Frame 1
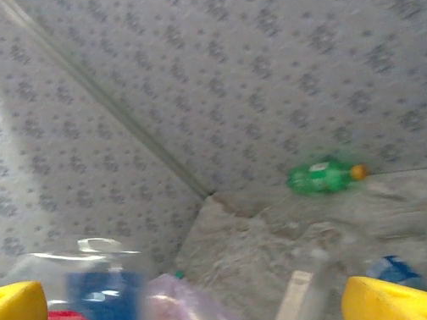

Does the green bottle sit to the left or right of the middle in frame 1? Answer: right
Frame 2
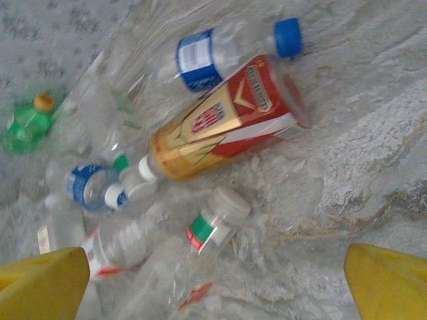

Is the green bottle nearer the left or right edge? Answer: left
